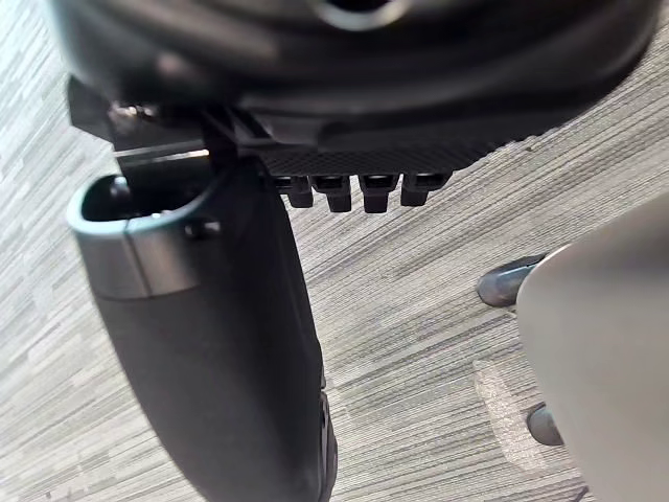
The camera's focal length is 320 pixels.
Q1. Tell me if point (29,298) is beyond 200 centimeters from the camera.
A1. No

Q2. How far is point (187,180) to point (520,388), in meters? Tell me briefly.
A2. Going straight from point (187,180) to point (520,388) covers 0.602 meters.

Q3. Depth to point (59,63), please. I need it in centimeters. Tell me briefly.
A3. Point (59,63) sits 103.7 centimeters from the camera.

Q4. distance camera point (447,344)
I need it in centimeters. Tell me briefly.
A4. The distance from the camera to point (447,344) is 55.2 centimeters.

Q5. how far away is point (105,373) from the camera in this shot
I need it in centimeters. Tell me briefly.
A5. Along the camera's viewing axis, point (105,373) is 89.5 centimeters out.

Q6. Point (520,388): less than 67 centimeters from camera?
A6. Yes

